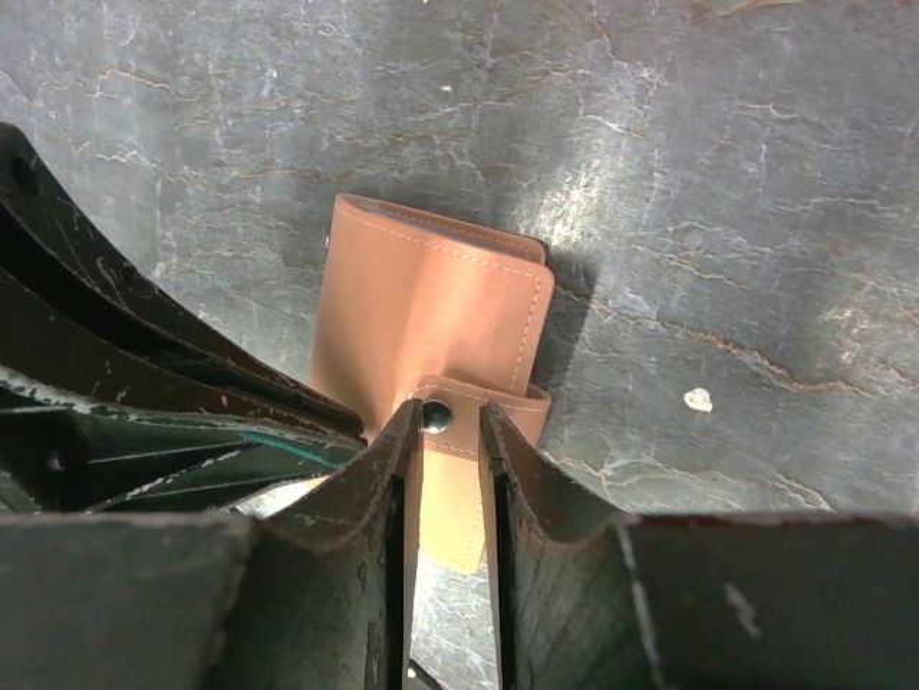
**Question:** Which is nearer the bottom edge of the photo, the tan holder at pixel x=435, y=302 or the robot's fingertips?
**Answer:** The robot's fingertips.

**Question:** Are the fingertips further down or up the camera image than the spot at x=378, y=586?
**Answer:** Up.

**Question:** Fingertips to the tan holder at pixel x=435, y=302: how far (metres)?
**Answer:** 0.031 metres.

